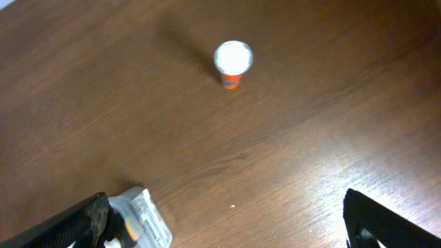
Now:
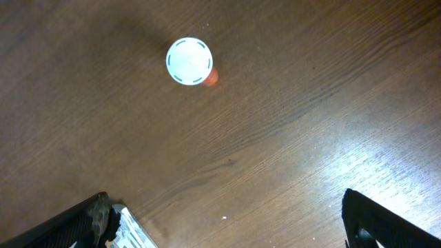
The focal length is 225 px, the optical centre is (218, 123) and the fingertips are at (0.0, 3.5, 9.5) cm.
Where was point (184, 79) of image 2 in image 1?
[226, 71]
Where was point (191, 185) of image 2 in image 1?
[206, 174]
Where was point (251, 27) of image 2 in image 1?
[268, 46]
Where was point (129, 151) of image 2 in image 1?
[155, 140]
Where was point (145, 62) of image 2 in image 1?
[179, 65]
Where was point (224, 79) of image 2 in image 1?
[243, 85]
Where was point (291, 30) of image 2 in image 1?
[300, 51]
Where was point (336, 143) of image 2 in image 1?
[332, 146]
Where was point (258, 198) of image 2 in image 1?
[264, 190]
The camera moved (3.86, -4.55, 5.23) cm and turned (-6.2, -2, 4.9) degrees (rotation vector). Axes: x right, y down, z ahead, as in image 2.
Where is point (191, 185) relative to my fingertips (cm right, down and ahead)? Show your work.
In image 1: (206, 174)
Lens distortion: small
With the camera's turn undone = (206, 174) rotated by (6.2, 2, -4.9) degrees = (217, 149)
Parallax in y = 149 − 185 = -36 px
Pixels from centre = 149 − 123 = 26 px
Depth = (focal length × move down − pixels from centre × move ahead) ÷ parallax = (225 × (-4.55) − 26 × 5.23) ÷ (-36) = (-1023.75 − 135.98) ÷ (-36) = -1159.73 ÷ (-36) = 32.2 cm
Right of the camera = (x − centre x) × depth ÷ focal length = (191 − 218) × 32.2 ÷ 225 = -3.9 cm
Down from the camera = (y − centre y) × depth ÷ focal length = (185 − 123) × 32.2 ÷ 225 = 8.9 cm
From the fingertips = (right, down, depth) − fingertips = (-3.9, 8.9, 32.2) − (0.0, 3.5, 9.5) = (-3.9, 5.4, 22.7) cm
If I closed now, would that point be between the fingertips? no
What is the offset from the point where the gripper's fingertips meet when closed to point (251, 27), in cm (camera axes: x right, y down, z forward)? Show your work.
In image 1: (268, 46)
Lens distortion: small
With the camera's turn undone = (268, 46) rotated by (6.2, 2, -4.9) degrees = (271, 12)
Parallax in x = 271 − 251 = 20 px
Pixels from centre = 271 − 218 = 53 px
Depth = (focal length × move right − pixels from centre × move ahead) ÷ parallax = (225 × 3.86 − 53 × 5.23) ÷ 20 = (868.5 − 277.19) ÷ 20 = 591.31 ÷ 20 = 29.6 cm
Right of the camera ≈ 4.3 cm
Down from the camera ≈ -12.8 cm
From the fingertips = (right, down, depth) − fingertips = (4.3, -12.8, 29.6) − (0.0, 3.5, 9.5) = (4.3, -16.3, 20.1) cm
If I closed now, would that point be between the fingertips? no
